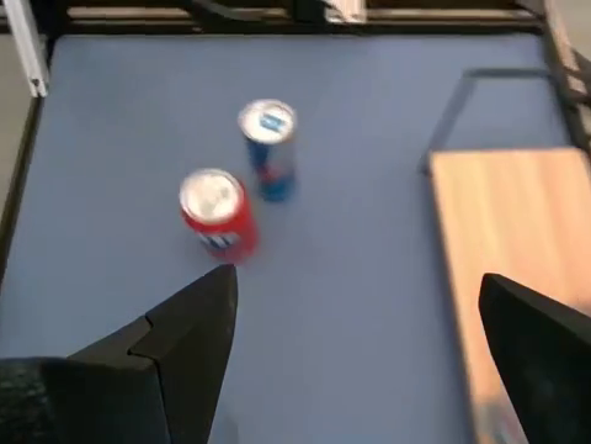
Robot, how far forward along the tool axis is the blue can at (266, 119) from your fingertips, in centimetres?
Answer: 32.6cm ahead.
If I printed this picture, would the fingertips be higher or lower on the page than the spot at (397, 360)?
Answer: The fingertips are higher in the picture.
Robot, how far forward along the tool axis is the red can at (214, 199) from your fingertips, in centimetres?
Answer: 27.3cm ahead.
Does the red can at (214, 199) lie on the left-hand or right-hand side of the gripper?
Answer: My answer: left.
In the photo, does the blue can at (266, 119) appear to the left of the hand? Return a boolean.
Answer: True
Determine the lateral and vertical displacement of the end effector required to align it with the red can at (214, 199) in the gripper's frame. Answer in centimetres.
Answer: You'd move 11.7cm left and 5.7cm down.
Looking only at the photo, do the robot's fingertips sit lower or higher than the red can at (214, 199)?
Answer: In the photo, the robot's fingertips appear lower than the red can at (214, 199).
